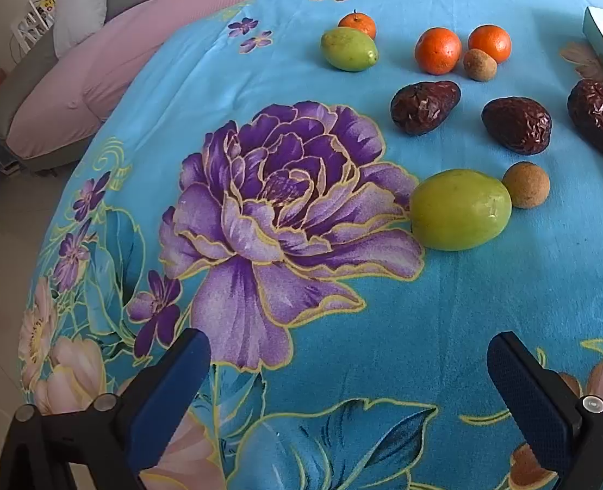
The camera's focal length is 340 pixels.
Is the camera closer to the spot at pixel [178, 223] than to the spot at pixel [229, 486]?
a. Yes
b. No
b
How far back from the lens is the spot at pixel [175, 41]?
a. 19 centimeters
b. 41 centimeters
b
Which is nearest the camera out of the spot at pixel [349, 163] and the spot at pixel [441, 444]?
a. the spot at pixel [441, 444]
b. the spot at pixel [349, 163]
a
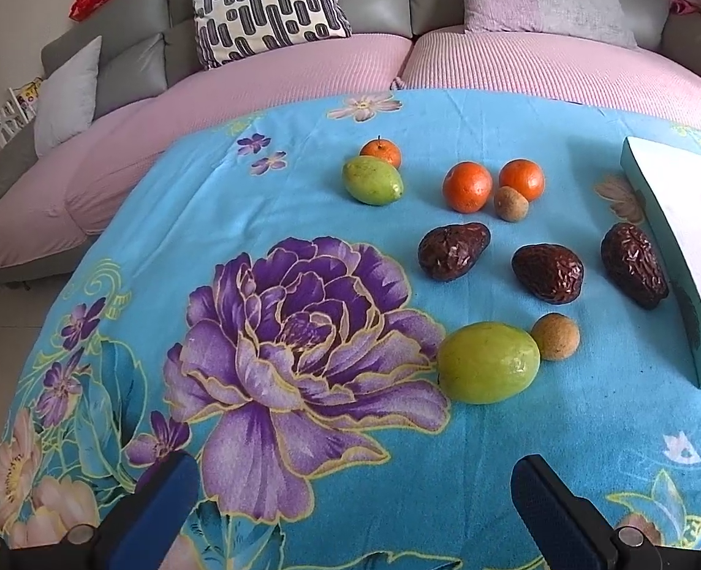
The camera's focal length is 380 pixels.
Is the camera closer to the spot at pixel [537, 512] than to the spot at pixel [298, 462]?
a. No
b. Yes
b
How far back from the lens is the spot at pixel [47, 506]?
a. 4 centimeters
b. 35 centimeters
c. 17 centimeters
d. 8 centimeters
c
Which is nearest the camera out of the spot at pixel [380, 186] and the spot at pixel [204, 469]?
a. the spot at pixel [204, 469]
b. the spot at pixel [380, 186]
a
